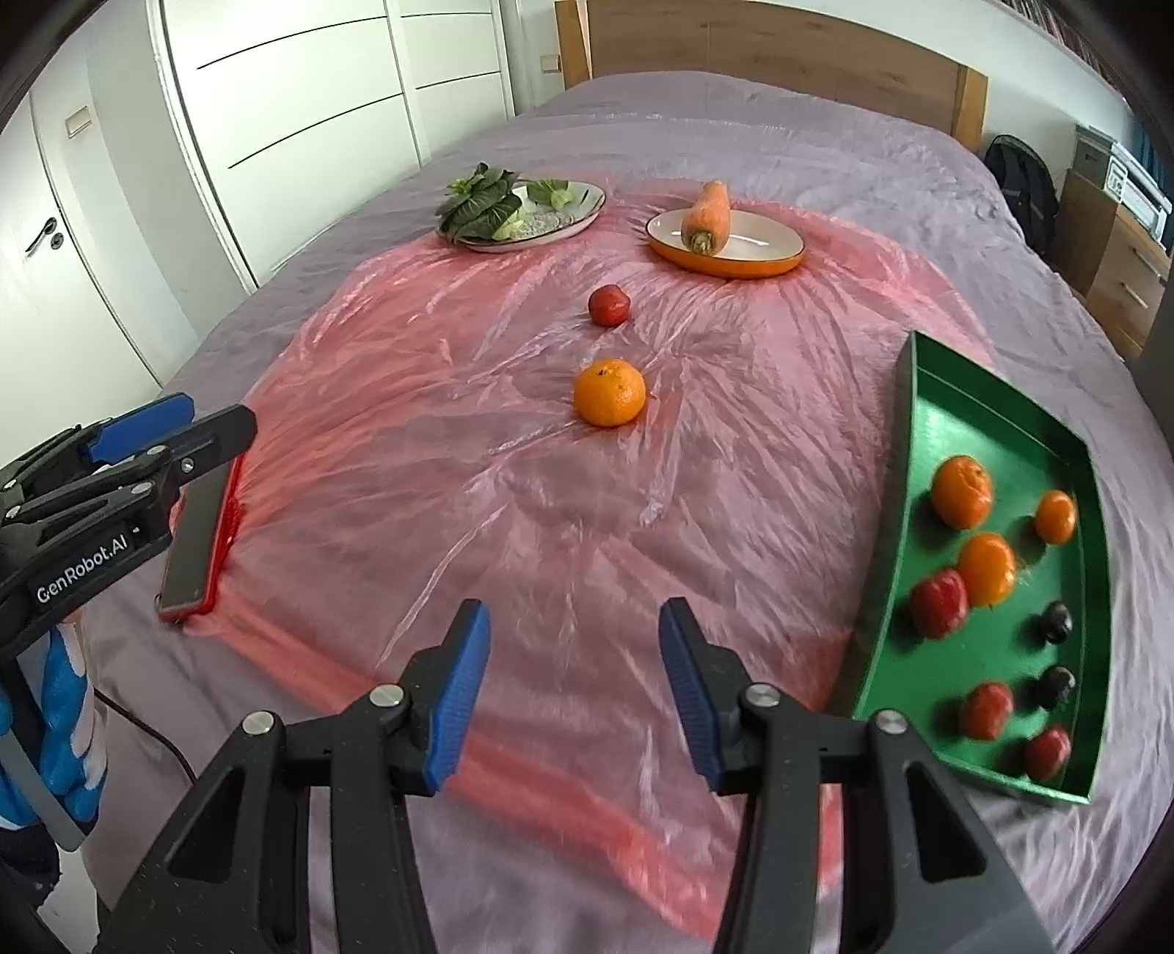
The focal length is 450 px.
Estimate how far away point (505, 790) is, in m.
0.162
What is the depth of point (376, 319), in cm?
36.8
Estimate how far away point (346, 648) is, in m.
0.210
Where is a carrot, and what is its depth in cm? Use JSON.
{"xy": [706, 223], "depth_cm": 36.7}
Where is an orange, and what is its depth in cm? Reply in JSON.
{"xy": [609, 389], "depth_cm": 27.0}
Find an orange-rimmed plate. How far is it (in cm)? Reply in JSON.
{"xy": [764, 246], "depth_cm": 39.9}
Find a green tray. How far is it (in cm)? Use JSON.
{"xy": [952, 405], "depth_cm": 25.8}
